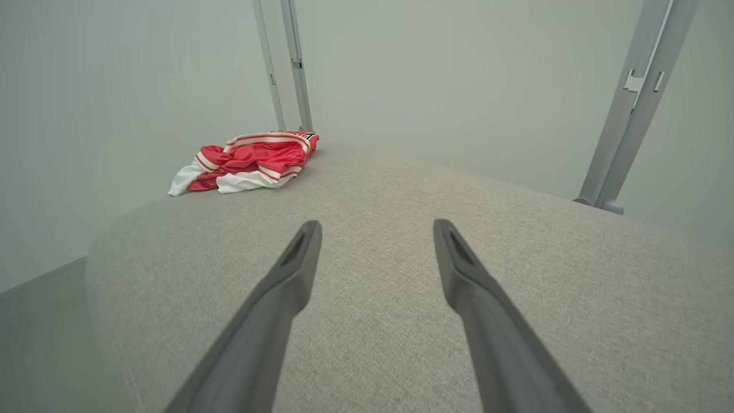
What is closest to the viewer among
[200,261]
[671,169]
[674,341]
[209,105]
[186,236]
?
[674,341]

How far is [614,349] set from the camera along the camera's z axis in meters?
0.189

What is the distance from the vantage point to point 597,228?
315 mm

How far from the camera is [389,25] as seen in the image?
0.765 m

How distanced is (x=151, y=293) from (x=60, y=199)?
29.21 inches

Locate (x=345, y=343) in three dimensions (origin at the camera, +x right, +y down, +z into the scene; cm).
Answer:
(-1.6, 10.5, 21.5)

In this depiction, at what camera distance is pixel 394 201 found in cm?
38.0

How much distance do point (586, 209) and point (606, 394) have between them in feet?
0.864

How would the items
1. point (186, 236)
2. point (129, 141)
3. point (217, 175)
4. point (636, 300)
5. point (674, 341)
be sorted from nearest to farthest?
point (674, 341) → point (636, 300) → point (186, 236) → point (217, 175) → point (129, 141)

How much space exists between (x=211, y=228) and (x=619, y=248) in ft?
1.533

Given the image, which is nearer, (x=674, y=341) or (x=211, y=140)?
(x=674, y=341)

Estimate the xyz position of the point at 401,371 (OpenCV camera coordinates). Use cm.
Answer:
(2.4, 11.4, 19.3)

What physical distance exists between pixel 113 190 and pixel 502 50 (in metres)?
1.096

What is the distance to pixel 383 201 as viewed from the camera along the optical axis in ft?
1.251

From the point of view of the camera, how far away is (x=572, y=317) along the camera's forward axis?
8.38 inches

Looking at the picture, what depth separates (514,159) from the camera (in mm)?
692

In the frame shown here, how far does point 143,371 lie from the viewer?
0.225 metres

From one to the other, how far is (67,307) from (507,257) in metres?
1.067

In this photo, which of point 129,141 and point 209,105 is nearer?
point 129,141

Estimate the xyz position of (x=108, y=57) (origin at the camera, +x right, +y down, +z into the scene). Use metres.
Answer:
(-0.666, -0.385, 0.695)

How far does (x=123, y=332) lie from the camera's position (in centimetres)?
26.0

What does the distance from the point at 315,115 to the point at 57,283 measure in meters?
0.983

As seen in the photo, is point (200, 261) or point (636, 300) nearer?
point (636, 300)
